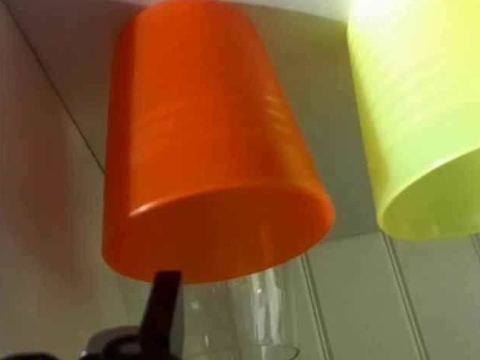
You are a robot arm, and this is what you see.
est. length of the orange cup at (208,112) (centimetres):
10.2
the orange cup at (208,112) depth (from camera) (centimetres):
16.7
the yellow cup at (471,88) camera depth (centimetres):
16.8
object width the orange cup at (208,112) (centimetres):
6.4
